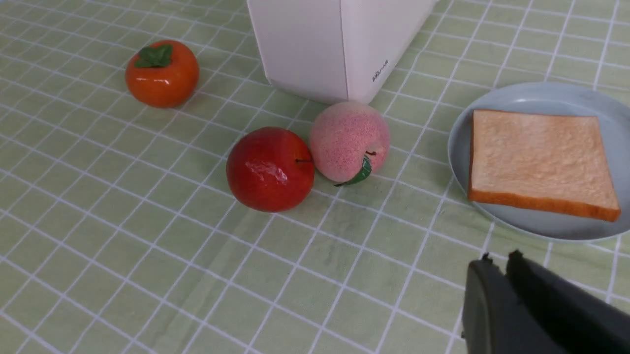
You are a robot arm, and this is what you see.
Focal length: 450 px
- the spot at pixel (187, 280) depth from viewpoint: 42.0 centimetres.
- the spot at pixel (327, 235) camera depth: 42.3 centimetres.
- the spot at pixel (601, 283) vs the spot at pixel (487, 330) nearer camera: The spot at pixel (487, 330).
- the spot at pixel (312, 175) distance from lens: 42.9 centimetres.
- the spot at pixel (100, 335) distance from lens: 40.4 centimetres.
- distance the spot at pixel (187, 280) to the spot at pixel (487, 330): 37.9 centimetres.
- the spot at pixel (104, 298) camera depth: 42.5 centimetres.
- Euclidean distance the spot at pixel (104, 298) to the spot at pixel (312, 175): 22.9 centimetres.
